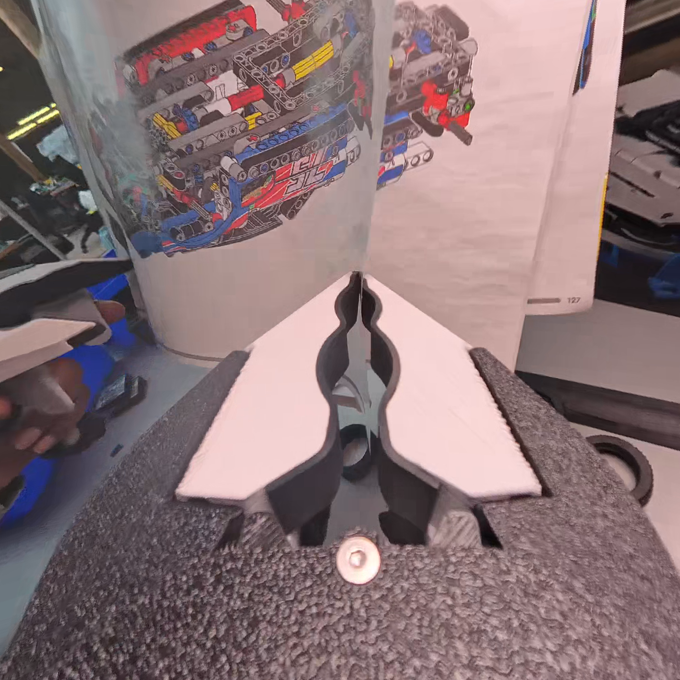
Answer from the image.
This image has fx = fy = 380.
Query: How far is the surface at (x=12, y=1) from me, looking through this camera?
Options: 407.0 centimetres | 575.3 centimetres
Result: 407.0 centimetres
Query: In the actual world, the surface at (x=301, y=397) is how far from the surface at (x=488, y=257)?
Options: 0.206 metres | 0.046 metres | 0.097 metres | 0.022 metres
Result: 0.097 metres
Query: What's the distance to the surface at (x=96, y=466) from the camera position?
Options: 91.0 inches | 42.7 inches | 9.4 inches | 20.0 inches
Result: 20.0 inches
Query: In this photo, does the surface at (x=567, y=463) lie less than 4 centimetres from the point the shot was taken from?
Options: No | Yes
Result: No
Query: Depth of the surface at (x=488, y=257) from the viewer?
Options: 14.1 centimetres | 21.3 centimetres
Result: 14.1 centimetres
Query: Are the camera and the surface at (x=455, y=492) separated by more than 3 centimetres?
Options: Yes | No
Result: Yes
